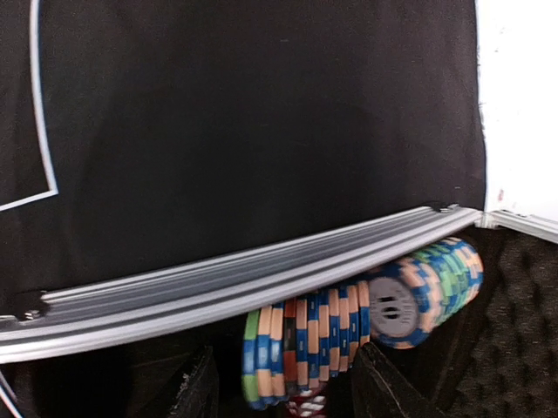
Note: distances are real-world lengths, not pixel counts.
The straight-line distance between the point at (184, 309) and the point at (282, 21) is 10 centimetres.
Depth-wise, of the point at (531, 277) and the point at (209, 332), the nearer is the point at (209, 332).
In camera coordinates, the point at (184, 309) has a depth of 7 centimetres.
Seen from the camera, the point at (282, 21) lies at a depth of 9 centimetres.
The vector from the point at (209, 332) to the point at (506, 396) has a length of 19 centimetres.
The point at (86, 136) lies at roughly 7 centimetres from the camera.
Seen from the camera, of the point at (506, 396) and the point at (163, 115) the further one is the point at (506, 396).
